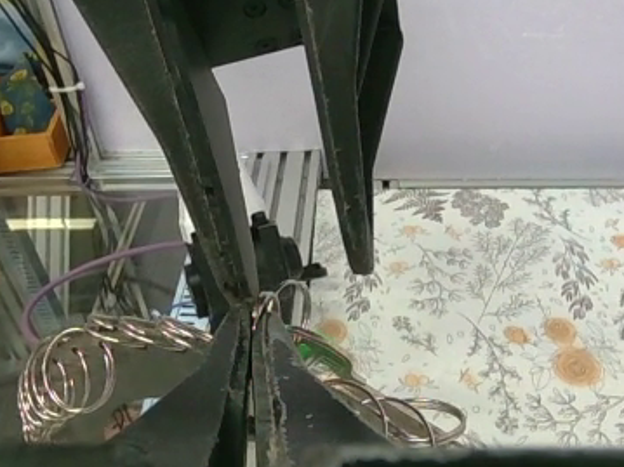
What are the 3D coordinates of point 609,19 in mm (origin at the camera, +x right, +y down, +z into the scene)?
(300, -217, 714)

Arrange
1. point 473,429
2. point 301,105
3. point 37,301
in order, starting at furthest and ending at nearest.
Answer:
point 301,105 → point 37,301 → point 473,429

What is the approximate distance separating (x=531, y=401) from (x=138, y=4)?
0.51 meters

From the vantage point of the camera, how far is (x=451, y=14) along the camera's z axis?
72.1 centimetres

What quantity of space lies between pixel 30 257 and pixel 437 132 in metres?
0.49

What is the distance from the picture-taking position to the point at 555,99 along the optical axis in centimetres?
77.7

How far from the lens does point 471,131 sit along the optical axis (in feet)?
2.66

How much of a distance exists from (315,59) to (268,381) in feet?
0.24

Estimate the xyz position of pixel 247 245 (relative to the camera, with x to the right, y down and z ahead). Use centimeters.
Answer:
(-1.6, 0.3, 16.8)

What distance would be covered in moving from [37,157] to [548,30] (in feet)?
2.00

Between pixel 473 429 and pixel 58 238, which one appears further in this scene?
pixel 58 238

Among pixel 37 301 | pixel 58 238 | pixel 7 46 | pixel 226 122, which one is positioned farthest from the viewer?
pixel 7 46

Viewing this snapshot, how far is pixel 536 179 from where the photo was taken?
82.5cm

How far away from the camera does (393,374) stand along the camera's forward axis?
1.949ft

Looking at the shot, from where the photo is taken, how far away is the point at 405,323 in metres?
0.63

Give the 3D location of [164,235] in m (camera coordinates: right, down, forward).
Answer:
(-0.166, 0.002, 0.751)

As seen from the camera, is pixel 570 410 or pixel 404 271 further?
pixel 404 271

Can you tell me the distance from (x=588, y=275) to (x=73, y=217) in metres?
0.56

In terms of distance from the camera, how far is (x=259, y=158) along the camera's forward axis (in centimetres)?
84.9

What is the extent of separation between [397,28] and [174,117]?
0.07 metres

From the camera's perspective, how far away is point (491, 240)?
0.71 m

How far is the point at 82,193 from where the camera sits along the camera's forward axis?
0.82m

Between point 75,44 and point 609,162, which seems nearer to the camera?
point 75,44
